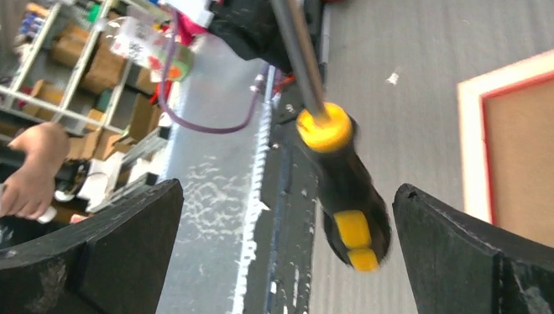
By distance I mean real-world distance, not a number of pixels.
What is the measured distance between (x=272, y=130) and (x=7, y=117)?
375.8 centimetres

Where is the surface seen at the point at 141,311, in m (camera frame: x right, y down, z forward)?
(-0.042, 0.047, 0.115)

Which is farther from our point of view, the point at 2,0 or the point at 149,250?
the point at 2,0

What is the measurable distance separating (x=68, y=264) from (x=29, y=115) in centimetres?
397.0

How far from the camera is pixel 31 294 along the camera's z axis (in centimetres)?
6.8

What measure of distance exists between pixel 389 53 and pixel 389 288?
0.236 m

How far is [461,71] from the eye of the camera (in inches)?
11.88

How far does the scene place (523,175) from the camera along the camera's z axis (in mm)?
228

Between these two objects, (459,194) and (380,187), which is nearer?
(459,194)

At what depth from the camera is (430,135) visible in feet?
1.004

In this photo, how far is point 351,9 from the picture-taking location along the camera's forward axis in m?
0.461

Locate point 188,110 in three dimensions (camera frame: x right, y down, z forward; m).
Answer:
(-0.195, -0.104, 0.812)

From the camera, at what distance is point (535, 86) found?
0.785 feet

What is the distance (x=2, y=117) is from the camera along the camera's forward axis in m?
3.360

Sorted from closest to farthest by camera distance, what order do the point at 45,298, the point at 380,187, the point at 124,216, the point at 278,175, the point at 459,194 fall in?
the point at 45,298
the point at 124,216
the point at 459,194
the point at 380,187
the point at 278,175

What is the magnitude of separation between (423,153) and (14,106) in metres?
3.915

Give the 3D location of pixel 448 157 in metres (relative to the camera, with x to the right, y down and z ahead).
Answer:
(0.138, 0.000, 0.286)

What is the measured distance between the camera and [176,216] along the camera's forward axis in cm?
14.7

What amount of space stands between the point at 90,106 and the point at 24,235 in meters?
2.811

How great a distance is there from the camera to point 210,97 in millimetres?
746

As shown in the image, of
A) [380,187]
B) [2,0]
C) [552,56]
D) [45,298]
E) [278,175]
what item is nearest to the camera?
[45,298]

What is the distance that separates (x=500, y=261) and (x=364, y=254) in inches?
2.73
